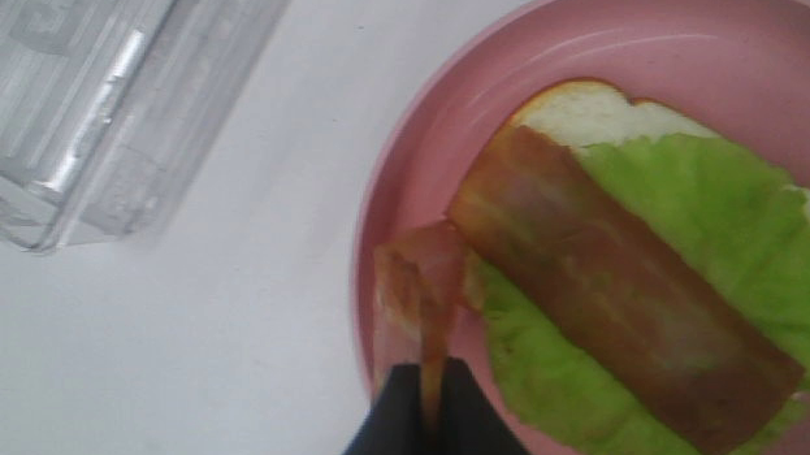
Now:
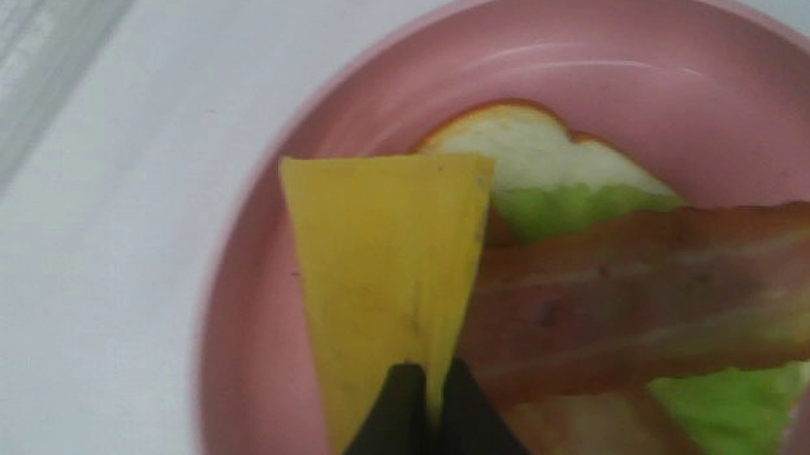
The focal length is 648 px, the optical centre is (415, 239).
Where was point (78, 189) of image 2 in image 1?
[236, 194]
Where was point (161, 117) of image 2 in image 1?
[295, 130]
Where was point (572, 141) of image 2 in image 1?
[631, 104]
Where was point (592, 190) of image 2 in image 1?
[652, 140]
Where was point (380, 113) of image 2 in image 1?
[470, 103]
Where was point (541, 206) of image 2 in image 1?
[612, 157]
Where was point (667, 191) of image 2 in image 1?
[714, 135]
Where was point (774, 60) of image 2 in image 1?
[795, 18]
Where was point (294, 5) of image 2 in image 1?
[391, 30]
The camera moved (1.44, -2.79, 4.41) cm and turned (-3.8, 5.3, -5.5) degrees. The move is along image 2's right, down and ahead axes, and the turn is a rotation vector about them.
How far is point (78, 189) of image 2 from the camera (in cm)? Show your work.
Match in image 1: (236, 194)
Lens distortion: small
Corrected for the turn = (236, 194) rotated by (3.8, -5.3, 5.5) degrees = (175, 128)
Parallax in x = 175 - 78 = 97 px
Pixels from centre = 175 - 415 = -240 px
Depth = (focal length × move right - pixels from centre × move ahead) / parallax = (648 × 1.44 - (-240) × 4.41) / 97 = (933.12 - (-1058.4)) / 97 = 1991.52 / 97 = 20.5 cm
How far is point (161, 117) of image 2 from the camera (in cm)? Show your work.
Match in image 1: (295, 130)
Lens distortion: small
Corrected for the turn = (295, 130) rotated by (3.8, -5.3, 5.5) degrees = (243, 68)
Parallax in x = 243 - 161 = 82 px
Pixels from centre = 243 - 415 = -172 px
Depth = (focal length × move right - pixels from centre × move ahead) / parallax = (648 × 1.44 - (-172) × 4.41) / 82 = (933.12 - (-758.52)) / 82 = 1691.64 / 82 = 20.6 cm
